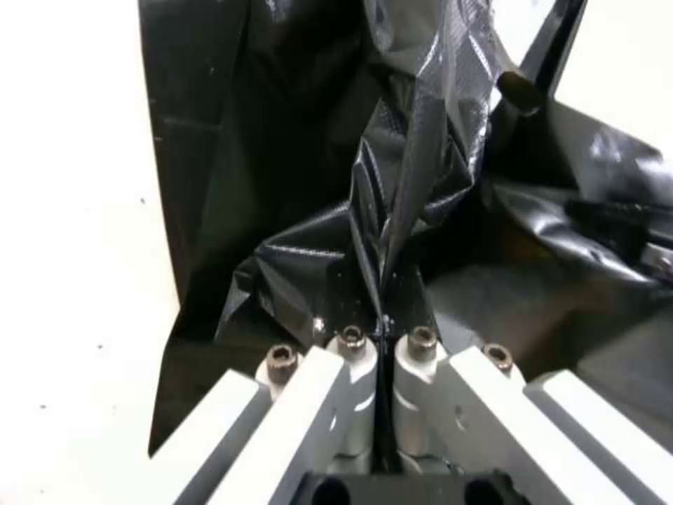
Looking through the camera, point x=379, y=266 is about 88 millimetres away.
In camera coordinates, point x=377, y=267 has a depth of 88 millimetres.
